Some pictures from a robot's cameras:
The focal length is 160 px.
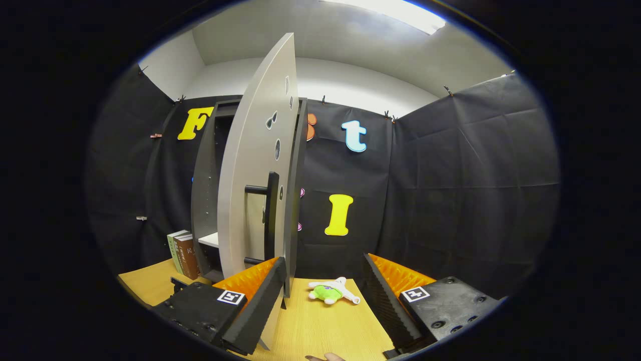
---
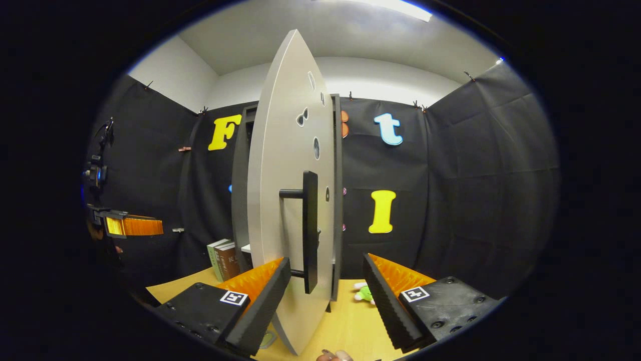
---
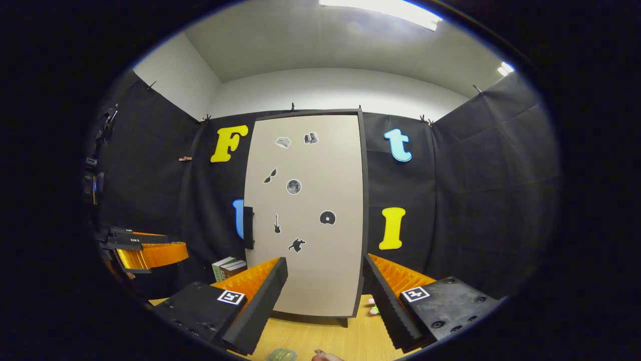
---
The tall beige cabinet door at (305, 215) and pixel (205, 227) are 95.0 cm apart.
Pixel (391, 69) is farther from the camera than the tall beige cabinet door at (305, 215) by 95.9 cm.
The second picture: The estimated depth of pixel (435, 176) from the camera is 91.2 cm.
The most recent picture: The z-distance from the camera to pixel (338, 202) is 44.8 cm.
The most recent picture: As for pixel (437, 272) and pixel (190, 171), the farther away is pixel (190, 171).
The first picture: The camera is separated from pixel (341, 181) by 108.9 cm.
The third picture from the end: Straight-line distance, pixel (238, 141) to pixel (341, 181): 97.3 cm.
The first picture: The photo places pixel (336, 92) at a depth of 132.4 cm.
